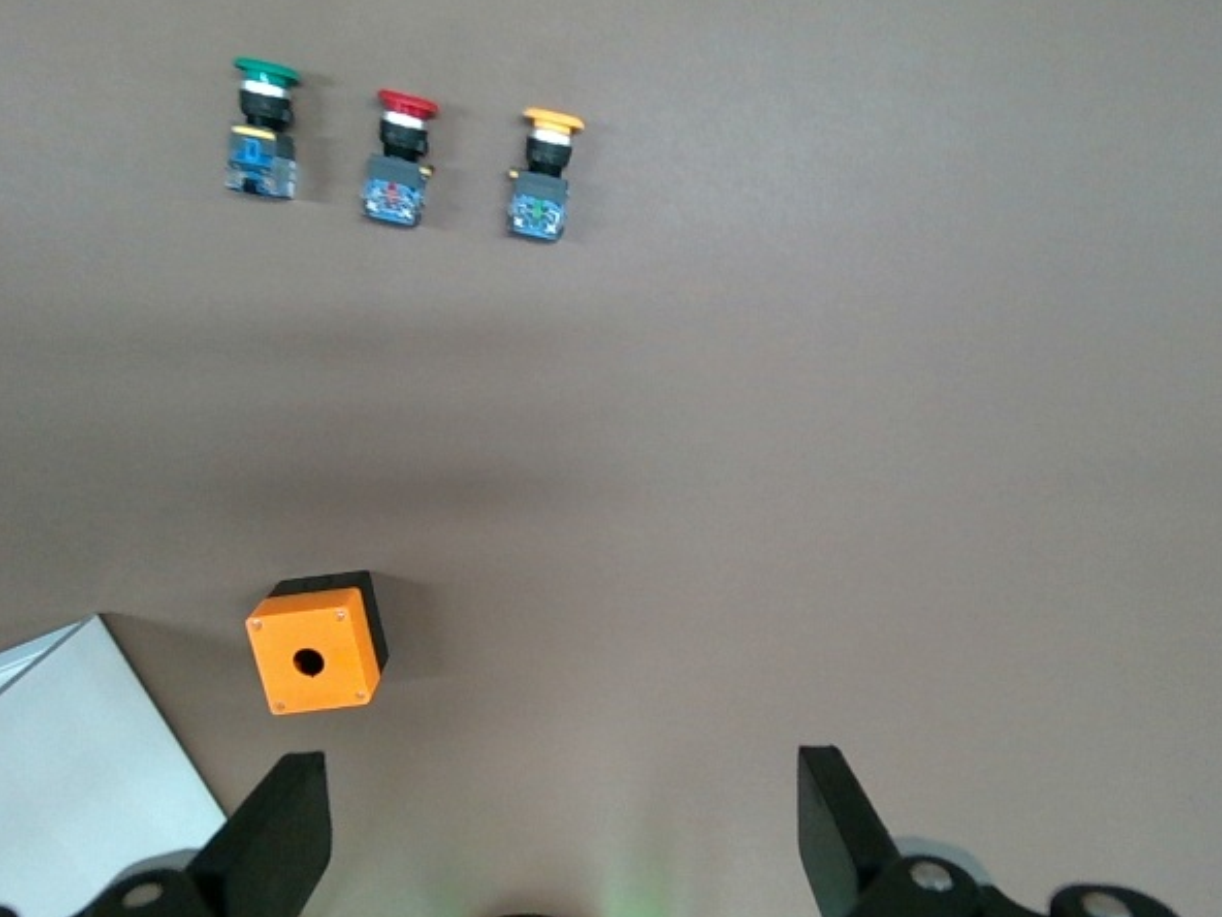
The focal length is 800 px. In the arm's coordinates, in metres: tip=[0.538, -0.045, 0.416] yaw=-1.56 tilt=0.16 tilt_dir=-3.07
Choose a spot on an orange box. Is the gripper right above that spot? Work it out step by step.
Orange box: pixel (314, 633)
Where the gripper would land: (588, 390)
Offset right in the picture ≈ -0.192 m
Offset up in the picture ≈ -0.157 m
Picture right, in the arm's axes = (cos(yaw), sin(yaw)) = (cos(-1.56), sin(-1.56)) = (0.011, -1.000)
Picture up, in the arm's axes = (-sin(yaw), cos(yaw)) = (1.000, 0.011)
Move = offset right × picture right + offset up × picture up = -0.192 × (0.011, -1.000) + (-0.157) × (1.000, 0.011) = (-0.159, 0.190) m
Goal = tip + move = (0.538, -0.045) + (-0.159, 0.190) = (0.379, 0.145) m
Distance to move = √((-0.159)² + 0.190²) = 0.248 m
Lined up (within 0.02 m)? 0.248 ≥ 0.02, so no
